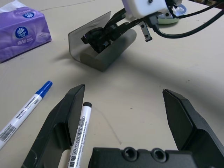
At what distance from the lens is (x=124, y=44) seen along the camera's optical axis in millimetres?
306

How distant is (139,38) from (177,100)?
0.998 ft

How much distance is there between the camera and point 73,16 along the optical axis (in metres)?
0.441

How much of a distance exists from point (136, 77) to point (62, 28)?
0.257m

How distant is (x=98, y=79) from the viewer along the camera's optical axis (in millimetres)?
257

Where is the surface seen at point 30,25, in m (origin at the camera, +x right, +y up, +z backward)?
(-0.165, 0.121, -0.276)

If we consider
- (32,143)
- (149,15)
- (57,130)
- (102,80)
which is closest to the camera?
(57,130)

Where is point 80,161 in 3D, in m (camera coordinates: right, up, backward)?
(-0.037, -0.090, -0.161)

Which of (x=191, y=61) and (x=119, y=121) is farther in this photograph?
(x=191, y=61)

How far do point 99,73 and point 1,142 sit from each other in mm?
174

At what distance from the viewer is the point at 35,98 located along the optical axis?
0.672 feet

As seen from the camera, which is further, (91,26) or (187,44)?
(187,44)

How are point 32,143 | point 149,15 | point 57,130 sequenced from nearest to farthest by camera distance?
point 57,130, point 32,143, point 149,15

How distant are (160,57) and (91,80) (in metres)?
0.173

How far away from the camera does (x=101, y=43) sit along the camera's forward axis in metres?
0.294

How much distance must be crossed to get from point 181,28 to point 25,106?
17.95 inches

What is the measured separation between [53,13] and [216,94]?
1.620ft

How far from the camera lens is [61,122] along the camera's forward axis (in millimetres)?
77

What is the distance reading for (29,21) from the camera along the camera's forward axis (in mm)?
271

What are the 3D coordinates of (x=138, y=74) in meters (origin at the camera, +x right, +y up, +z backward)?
(0.053, 0.021, -0.274)

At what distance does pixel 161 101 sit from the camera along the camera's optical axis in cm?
23.1

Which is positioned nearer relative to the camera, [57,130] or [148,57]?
[57,130]

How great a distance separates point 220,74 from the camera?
0.913 ft
